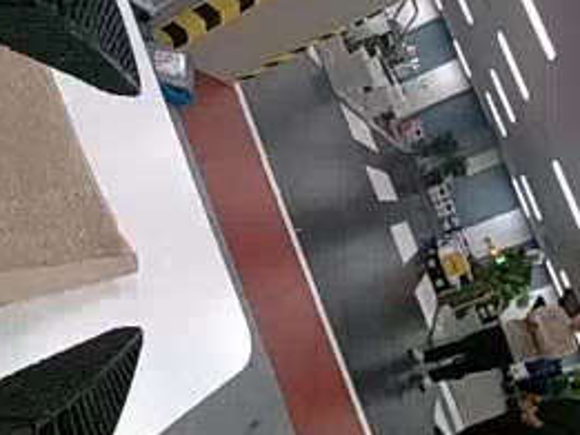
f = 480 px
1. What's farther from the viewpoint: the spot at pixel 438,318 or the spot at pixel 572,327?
spot at pixel 438,318
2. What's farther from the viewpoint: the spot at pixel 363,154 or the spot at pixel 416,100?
spot at pixel 416,100
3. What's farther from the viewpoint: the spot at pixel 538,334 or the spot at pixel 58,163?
spot at pixel 538,334
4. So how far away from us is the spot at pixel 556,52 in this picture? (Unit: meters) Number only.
5.39
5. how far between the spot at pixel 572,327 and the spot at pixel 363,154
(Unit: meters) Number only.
3.66
